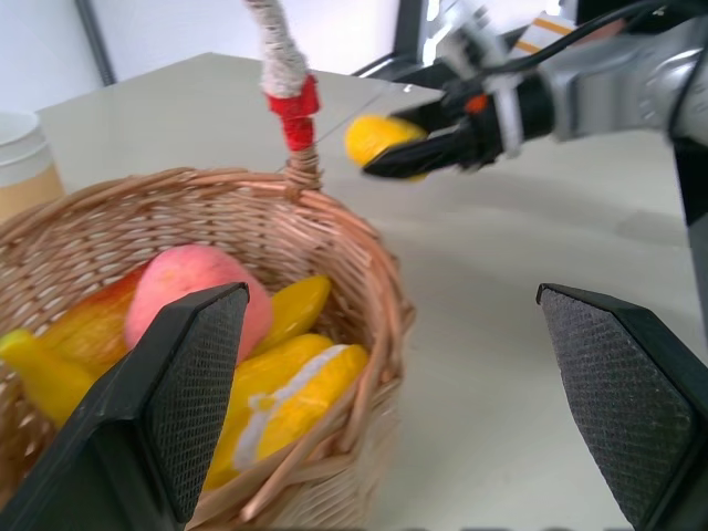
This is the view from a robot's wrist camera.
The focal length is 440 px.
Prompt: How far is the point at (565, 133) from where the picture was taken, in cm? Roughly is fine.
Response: Approximately 28 centimetres

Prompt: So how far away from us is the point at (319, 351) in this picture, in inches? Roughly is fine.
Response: Approximately 8 inches

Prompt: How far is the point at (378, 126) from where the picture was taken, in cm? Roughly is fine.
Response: Approximately 31 centimetres

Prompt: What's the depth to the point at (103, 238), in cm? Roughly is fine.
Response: Approximately 24 centimetres

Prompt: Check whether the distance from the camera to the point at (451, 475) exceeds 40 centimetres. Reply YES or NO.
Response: NO

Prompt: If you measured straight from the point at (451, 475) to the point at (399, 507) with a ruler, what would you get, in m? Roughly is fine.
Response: Approximately 0.03 metres

